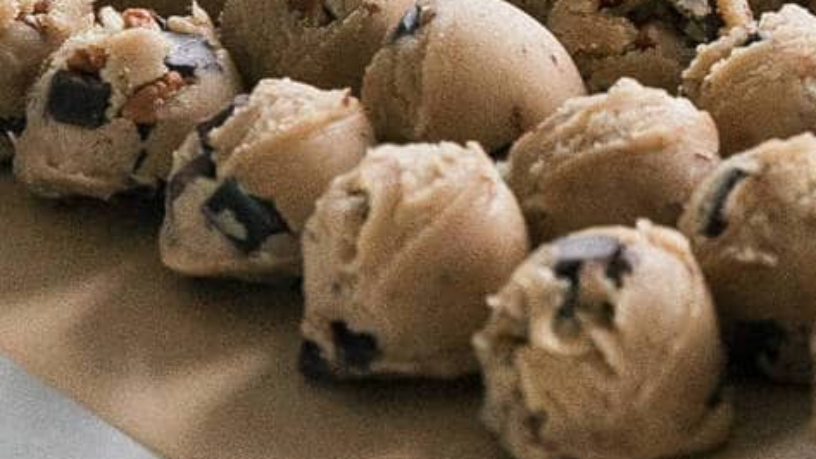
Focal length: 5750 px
the cookie dough scoop at (604, 352) camera depth = 0.957 m
pixel (546, 276) depth estimate = 0.972 m
pixel (47, 218) z-depth = 1.050 m
real distance the cookie dough scoop at (604, 352) to pixel (546, 276) = 0.022 m
